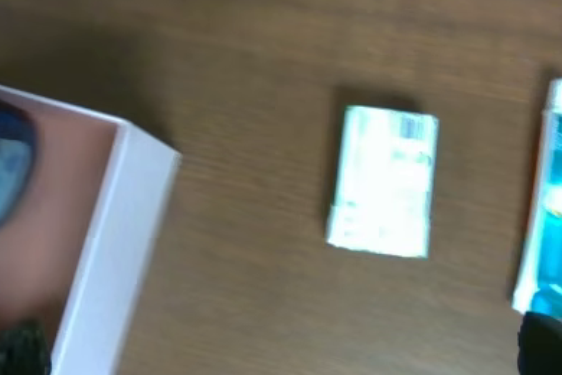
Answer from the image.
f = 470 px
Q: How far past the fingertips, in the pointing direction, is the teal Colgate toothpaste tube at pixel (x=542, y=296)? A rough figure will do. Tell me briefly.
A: The teal Colgate toothpaste tube at pixel (x=542, y=296): 16 cm.
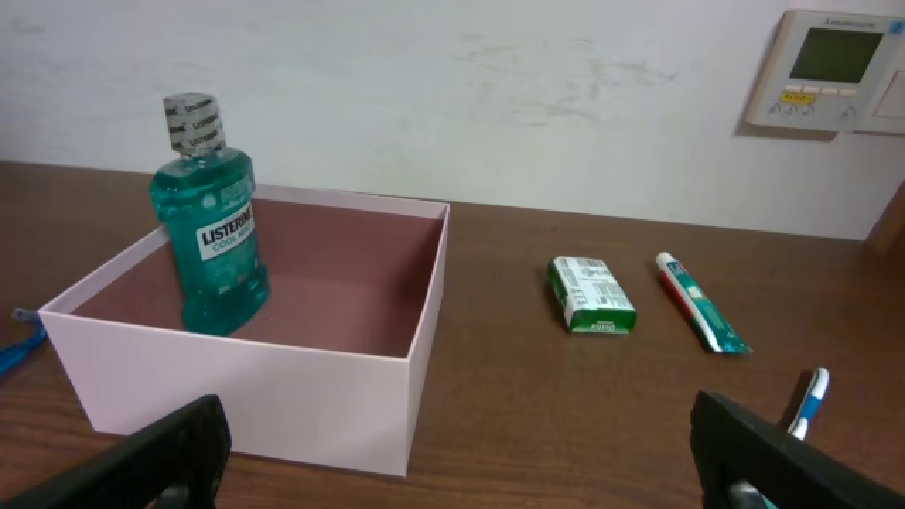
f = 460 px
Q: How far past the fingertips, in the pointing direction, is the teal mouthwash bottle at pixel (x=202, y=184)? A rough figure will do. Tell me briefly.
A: The teal mouthwash bottle at pixel (x=202, y=184): 21 cm.
